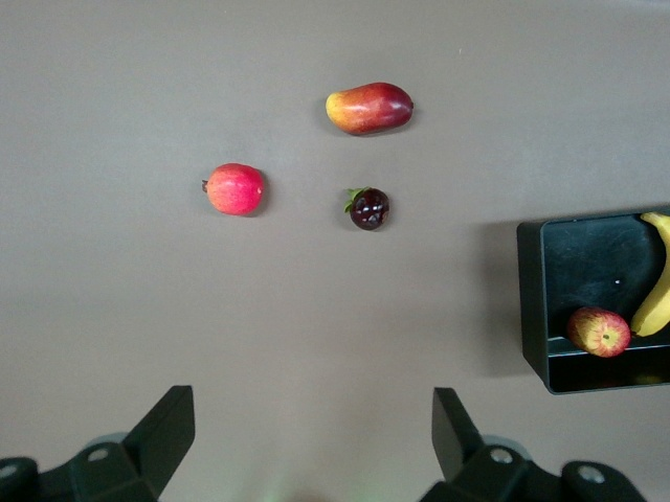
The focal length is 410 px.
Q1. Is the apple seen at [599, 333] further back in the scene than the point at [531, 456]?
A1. no

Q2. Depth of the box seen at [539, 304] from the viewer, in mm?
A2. approx. 553 millimetres

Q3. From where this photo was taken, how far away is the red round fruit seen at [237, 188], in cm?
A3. approx. 57 centimetres

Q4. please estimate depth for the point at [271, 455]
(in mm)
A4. approx. 694 millimetres

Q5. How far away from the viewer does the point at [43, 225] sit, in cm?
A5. approx. 65 centimetres

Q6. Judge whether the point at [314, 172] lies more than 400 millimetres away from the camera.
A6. yes

